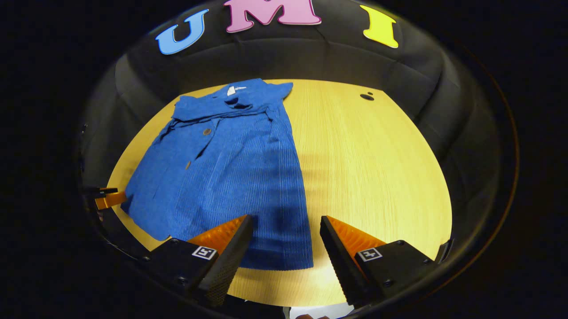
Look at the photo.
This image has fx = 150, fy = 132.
Behind pixel x=309, y=222, at a greater camera distance, sits pixel x=211, y=85, by 0.350 m.
The distance from the camera to pixel x=200, y=136 is 0.277 m.
Relative to the camera, the shirt seen at x=230, y=168 sits at a depth of 0.220 m.
Looking through the camera, pixel x=177, y=165 is about 0.228 m away.
The image puts pixel x=341, y=253 at a depth of 0.077 m.
Of pixel x=371, y=233 and pixel x=378, y=189, the more remote from the camera is pixel x=378, y=189.
Going straight from the shirt seen at x=230, y=168 to pixel x=211, y=85 covers 0.596 m.
